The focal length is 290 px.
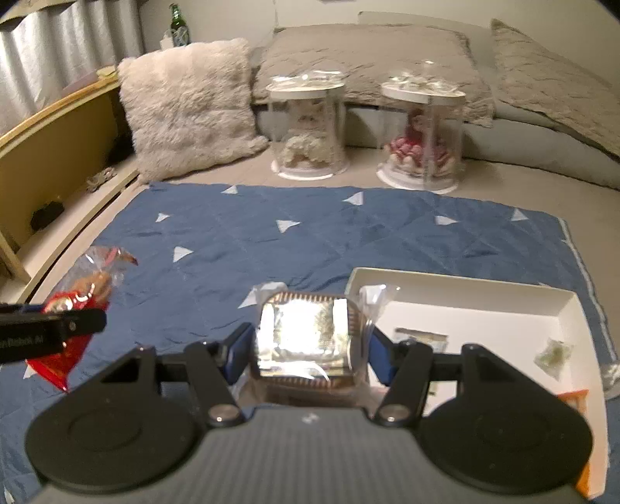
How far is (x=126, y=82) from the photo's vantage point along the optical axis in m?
0.520

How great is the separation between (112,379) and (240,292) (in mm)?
340

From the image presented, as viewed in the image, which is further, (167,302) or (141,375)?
(167,302)

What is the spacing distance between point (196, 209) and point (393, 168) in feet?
1.450

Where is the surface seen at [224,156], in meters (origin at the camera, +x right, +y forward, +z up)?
(-0.229, 0.701, 0.285)

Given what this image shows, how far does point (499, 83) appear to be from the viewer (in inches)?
24.26

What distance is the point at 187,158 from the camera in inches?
25.75

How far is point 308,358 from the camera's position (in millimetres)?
115

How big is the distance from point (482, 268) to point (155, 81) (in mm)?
815

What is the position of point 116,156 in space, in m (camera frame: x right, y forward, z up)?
(-0.692, 0.802, 0.384)

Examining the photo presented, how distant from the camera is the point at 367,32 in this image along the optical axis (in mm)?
721

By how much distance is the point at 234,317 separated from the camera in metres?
0.372

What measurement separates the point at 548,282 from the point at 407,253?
0.827ft

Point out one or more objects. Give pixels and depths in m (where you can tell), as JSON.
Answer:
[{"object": "white tray", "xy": [465, 285], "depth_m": 0.319}, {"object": "flat pale sachet", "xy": [420, 335]}, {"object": "small clear packet", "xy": [554, 355]}, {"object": "clear-wrapped square biscuit pack", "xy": [304, 339]}, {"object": "red packet", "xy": [78, 306]}]

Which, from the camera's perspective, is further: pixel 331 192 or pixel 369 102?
pixel 369 102

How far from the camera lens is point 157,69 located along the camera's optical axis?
52.8 centimetres

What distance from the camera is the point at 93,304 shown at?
0.161 m

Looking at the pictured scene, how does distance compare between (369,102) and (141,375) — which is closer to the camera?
(141,375)
